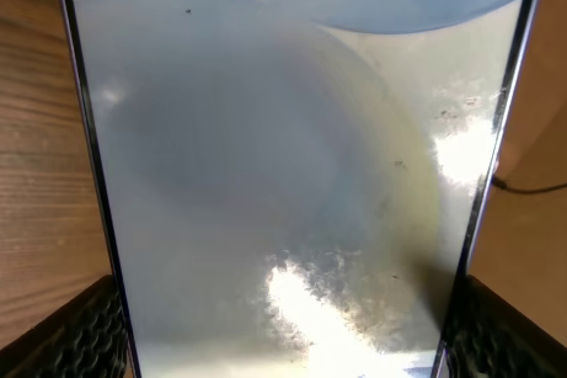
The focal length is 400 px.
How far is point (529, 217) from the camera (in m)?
0.776
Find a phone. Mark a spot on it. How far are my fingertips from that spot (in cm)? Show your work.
Where the fingertips would meet: at (267, 298), depth: about 9.5 cm
Phone: at (299, 62), depth: about 6.7 cm
Forward = object depth - fingertip depth = 6.7 - 9.5 = -2.8 cm
Right of the fingertips: about 0.6 cm
Down from the fingertips: about -5.0 cm
Straight-line distance = sqrt(forward^2 + right^2 + down^2) = sqrt((-2.8)^2 + 0.6^2 + (-5.0)^2) = 5.8 cm
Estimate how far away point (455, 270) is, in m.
0.082
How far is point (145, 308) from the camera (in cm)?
8.7
